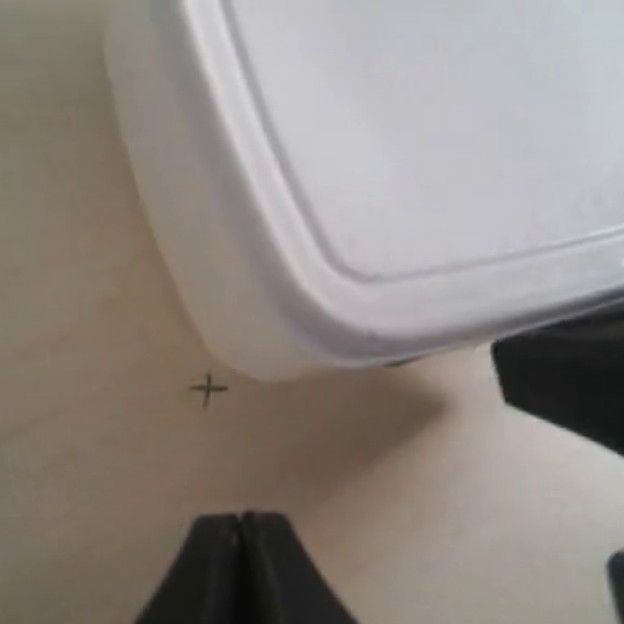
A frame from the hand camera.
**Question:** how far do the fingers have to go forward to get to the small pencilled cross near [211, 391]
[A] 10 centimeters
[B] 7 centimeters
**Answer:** A

